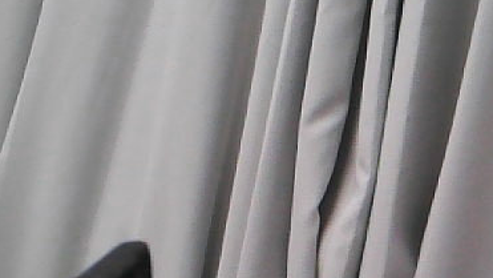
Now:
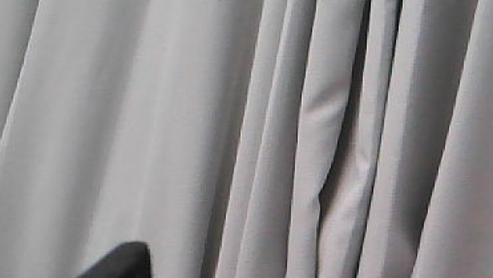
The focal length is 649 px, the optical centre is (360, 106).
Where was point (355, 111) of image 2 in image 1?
[355, 123]
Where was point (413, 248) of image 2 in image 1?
[414, 260]
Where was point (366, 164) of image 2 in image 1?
[365, 175]
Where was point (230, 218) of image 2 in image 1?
[230, 230]
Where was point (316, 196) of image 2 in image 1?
[316, 207]
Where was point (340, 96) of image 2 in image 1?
[340, 108]
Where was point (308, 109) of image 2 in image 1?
[308, 121]
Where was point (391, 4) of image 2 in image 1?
[390, 17]
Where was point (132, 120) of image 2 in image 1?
[132, 133]
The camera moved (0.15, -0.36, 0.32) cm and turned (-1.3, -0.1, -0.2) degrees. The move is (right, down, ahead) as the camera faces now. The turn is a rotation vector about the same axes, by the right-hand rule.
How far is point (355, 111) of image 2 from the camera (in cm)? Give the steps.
In image 1: (355, 123)
Lens distortion: small
Corrected for the turn = (355, 123) rotated by (1.3, 0.1, 0.2) degrees = (356, 108)
Disparity in y = 108 - 111 = -3 px, too small to triangulate
Depth: about 67.7 cm
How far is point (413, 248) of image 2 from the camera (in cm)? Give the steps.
In image 1: (414, 260)
Lens distortion: small
Corrected for the turn = (414, 260) rotated by (1.3, 0.1, 0.2) degrees = (414, 245)
Disparity in y = 245 - 248 = -3 px, too small to triangulate
Depth: about 63.4 cm
